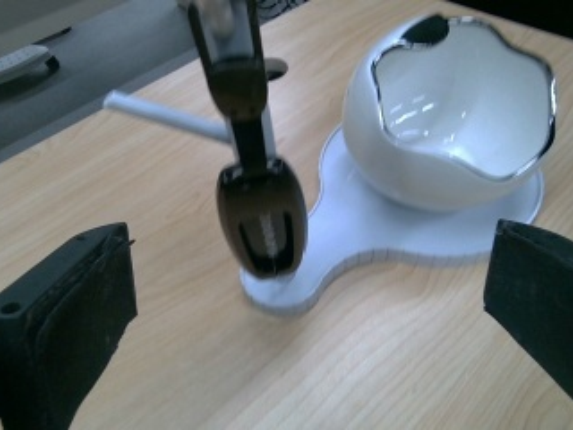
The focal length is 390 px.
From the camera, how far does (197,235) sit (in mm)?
309

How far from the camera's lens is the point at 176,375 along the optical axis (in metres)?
0.243

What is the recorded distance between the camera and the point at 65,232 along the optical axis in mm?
321

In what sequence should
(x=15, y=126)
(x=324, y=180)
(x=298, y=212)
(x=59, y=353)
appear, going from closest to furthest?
(x=59, y=353) → (x=298, y=212) → (x=324, y=180) → (x=15, y=126)

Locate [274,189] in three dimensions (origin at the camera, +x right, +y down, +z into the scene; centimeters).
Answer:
(-0.5, -1.2, 17.4)

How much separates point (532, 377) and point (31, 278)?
0.262 meters

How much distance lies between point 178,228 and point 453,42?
0.248 m

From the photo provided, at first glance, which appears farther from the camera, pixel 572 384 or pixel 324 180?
pixel 324 180

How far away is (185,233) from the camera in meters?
0.310

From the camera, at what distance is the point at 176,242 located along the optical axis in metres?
0.305

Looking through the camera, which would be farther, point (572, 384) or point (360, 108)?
point (360, 108)

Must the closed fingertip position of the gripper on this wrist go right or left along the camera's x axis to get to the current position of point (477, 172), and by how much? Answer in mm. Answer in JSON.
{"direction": "right", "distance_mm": 103}

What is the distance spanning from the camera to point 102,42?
69.29 inches

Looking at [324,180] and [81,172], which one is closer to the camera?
[324,180]

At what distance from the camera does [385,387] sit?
0.231m

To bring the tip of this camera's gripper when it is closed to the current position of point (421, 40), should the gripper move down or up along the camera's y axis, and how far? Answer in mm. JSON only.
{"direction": "up", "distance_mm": 116}

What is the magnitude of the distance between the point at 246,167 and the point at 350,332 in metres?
0.141

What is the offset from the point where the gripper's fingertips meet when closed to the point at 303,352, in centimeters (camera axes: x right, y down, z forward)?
(0.6, 7.9, 13.3)

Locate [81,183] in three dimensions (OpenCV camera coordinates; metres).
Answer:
(-0.193, -0.029, 0.356)

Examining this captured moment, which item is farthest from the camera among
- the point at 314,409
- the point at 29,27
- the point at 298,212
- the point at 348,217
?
the point at 29,27

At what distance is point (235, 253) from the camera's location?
203mm

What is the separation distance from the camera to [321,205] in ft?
0.991

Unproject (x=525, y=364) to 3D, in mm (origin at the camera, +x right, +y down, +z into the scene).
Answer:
(140, 88, 234)

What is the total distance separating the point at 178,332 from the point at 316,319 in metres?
0.094

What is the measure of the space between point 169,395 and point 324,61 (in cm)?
36.9

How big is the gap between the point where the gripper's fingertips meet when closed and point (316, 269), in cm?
15.8

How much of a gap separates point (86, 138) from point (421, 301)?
13.94 inches
